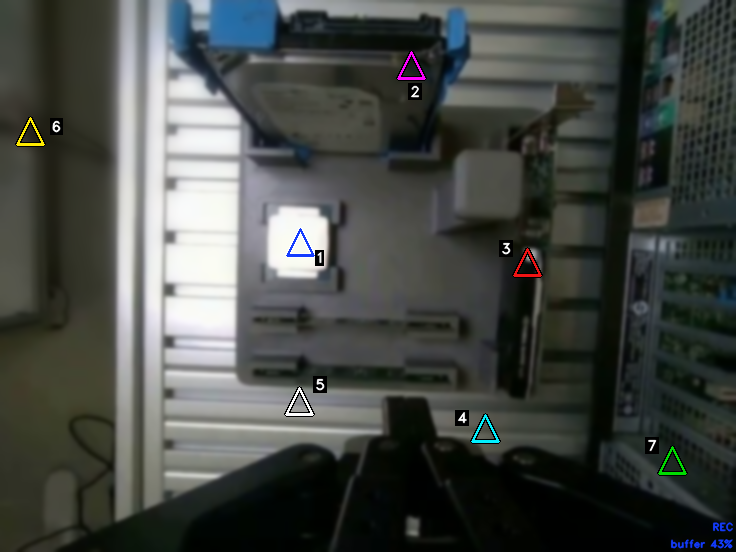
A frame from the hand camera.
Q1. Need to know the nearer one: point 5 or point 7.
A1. point 7

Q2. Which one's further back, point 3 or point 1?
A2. point 1

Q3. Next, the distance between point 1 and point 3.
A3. 15 cm

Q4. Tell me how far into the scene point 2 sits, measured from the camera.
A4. 19 cm

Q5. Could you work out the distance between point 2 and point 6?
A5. 54 cm

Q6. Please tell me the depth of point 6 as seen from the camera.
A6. 53 cm

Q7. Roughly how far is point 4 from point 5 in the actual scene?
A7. 14 cm

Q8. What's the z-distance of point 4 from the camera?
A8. 35 cm

